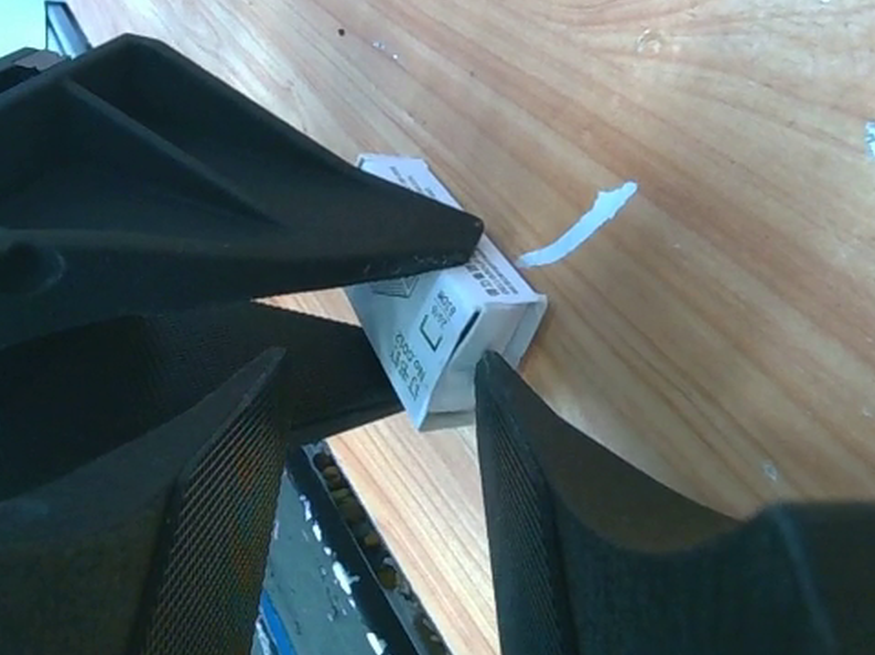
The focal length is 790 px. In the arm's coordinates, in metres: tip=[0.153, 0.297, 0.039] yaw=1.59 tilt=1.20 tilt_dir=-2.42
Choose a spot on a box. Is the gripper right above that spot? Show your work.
Box: pixel (451, 313)
Where the gripper would land: (498, 352)
Gap right in the image ≈ 0.005 m, ignoring height (the point only appears left of the landing spot because of the viewpoint)
Gap up in the image ≈ 0.010 m
Image right, in the arm's axes = (cos(yaw), sin(yaw)) = (cos(1.59), sin(1.59)) = (-0.019, 1.000)
Image up, in the arm's axes = (-sin(yaw), cos(yaw)) = (-1.000, -0.019)
Move = gap right × image right + gap up × image up = 0.005 × (-0.019, 1.000) + 0.010 × (-1.000, -0.019) = (-0.010, 0.005) m
Target = tip + move = (0.153, 0.297) + (-0.010, 0.005) = (0.143, 0.302) m
Distance to move = √((-0.010)² + 0.005²) = 0.011 m
Lined up (within 0.02 m)? 0.011 < 0.02, so yes
